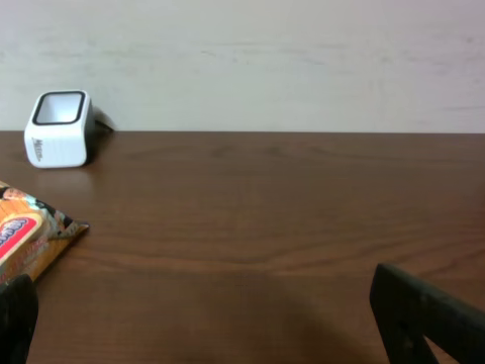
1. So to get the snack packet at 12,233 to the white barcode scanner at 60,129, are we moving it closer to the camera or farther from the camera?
farther
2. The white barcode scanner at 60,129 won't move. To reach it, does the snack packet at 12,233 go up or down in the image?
up
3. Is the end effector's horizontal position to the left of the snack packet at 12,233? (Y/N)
N
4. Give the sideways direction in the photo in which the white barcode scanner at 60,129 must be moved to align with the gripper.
right
